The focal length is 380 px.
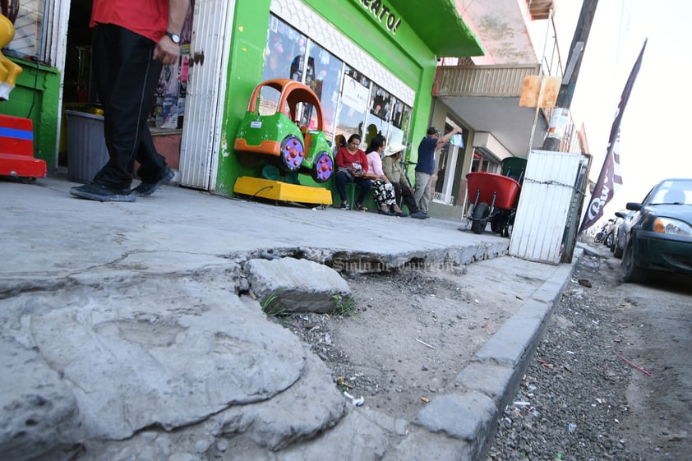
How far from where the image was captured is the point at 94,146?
3324 mm

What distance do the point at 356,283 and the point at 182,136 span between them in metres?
3.66

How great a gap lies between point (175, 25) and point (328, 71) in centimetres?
398

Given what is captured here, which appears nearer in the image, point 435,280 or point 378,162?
point 435,280

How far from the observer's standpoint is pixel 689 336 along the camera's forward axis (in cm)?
276

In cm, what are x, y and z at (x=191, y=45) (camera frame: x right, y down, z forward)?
(-188, -224, 464)

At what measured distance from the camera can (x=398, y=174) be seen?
7.38 metres

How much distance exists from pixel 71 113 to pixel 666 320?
17.3ft

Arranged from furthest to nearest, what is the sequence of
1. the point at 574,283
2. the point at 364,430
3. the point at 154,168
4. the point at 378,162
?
the point at 378,162
the point at 574,283
the point at 154,168
the point at 364,430

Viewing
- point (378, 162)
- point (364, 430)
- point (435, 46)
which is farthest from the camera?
point (435, 46)

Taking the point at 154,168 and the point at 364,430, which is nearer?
the point at 364,430

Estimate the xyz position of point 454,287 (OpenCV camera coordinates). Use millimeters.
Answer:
(778, 405, 2736)

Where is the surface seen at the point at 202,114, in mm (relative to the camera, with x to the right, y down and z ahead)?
(-1708, -1380, 4559)

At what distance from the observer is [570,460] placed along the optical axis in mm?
1359

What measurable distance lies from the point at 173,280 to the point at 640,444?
188cm

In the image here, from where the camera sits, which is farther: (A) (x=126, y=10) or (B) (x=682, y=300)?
(B) (x=682, y=300)

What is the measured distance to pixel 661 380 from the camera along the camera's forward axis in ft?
6.90

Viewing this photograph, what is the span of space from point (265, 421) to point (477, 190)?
587cm

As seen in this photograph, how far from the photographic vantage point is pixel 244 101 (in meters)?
4.75

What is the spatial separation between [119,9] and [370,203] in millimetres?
5958

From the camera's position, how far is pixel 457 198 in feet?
43.4

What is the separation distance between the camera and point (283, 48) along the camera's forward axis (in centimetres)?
531

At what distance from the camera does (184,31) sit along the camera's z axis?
4.78 meters
